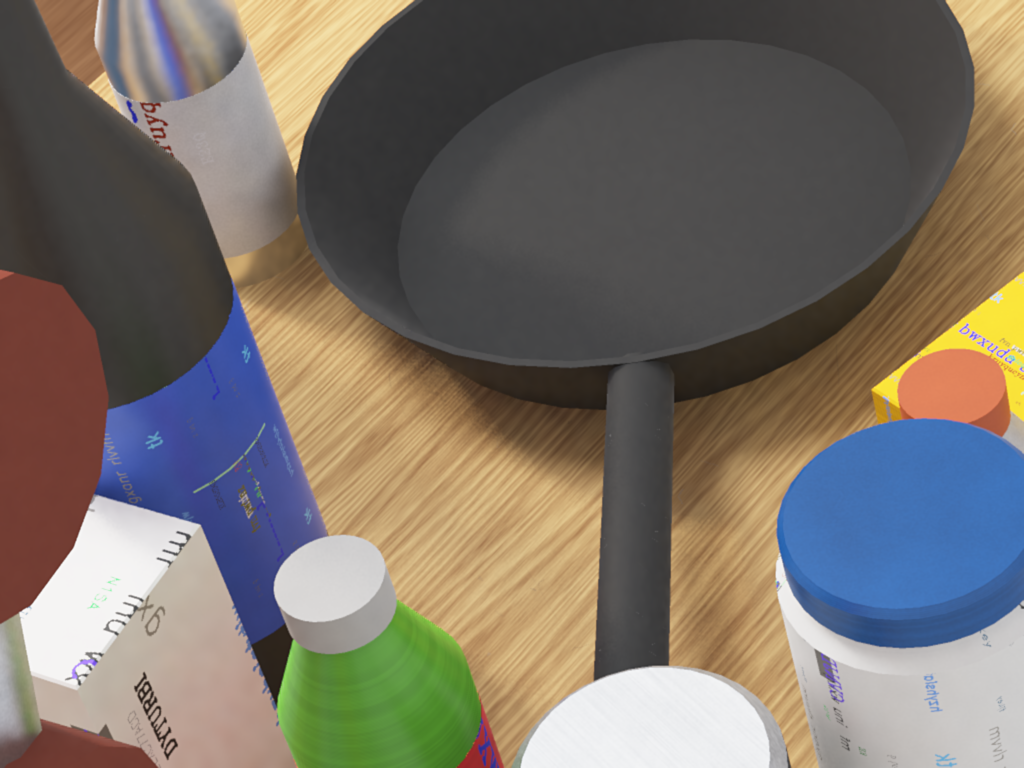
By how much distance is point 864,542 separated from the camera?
81.7 cm

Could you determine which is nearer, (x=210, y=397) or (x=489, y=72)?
(x=210, y=397)

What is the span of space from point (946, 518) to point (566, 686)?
0.217 metres

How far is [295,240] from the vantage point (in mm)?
1170

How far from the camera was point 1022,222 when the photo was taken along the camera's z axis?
1.106m

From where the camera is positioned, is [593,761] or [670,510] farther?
[670,510]

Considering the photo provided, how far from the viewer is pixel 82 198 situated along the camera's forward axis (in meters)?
0.879

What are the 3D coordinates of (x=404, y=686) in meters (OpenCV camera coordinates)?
(-0.028, 0.080, 0.851)

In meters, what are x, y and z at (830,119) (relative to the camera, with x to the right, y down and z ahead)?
(0.115, -0.095, 1.159)

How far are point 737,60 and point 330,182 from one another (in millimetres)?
163

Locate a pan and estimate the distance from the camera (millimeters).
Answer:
(631,210), 1147 millimeters

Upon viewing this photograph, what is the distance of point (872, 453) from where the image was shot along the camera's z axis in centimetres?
83.8

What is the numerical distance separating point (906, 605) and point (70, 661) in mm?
240

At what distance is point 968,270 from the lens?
1095mm

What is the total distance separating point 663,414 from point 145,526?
0.181 meters

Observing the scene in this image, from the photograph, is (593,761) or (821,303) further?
(821,303)

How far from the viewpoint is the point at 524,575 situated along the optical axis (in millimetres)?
1040

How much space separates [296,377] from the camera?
1.129 meters
